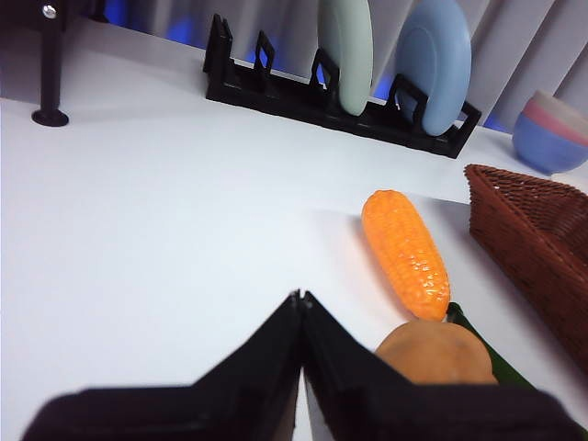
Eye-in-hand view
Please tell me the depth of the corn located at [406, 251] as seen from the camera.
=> approximately 12.4 inches
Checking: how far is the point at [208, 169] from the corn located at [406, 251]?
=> approximately 7.9 inches
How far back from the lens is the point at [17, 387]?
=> approximately 7.5 inches
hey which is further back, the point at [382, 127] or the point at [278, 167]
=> the point at [382, 127]
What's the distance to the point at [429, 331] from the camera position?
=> approximately 8.5 inches
